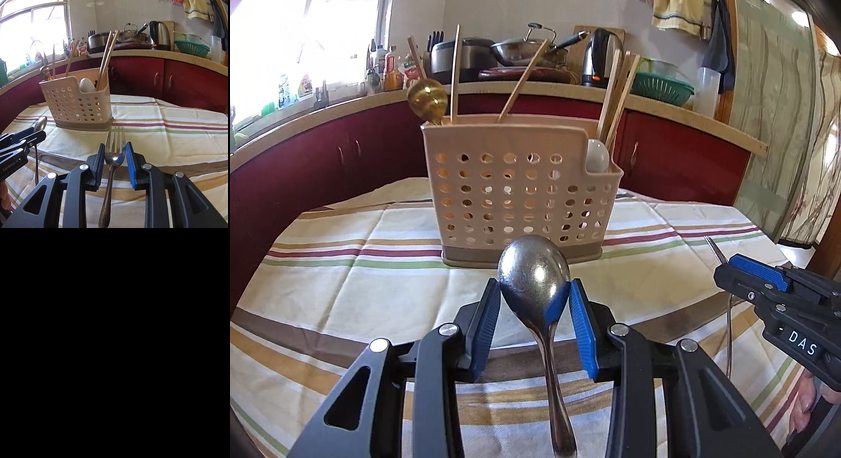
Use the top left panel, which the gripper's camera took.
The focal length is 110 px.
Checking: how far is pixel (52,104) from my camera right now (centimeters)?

25.8 cm

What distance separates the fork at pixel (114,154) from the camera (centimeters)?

11.1 cm

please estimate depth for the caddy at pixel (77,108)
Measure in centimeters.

24.3 cm

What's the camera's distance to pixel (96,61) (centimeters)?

83.4 cm

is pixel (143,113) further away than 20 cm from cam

Yes

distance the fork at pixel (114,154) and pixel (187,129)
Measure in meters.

0.231 m

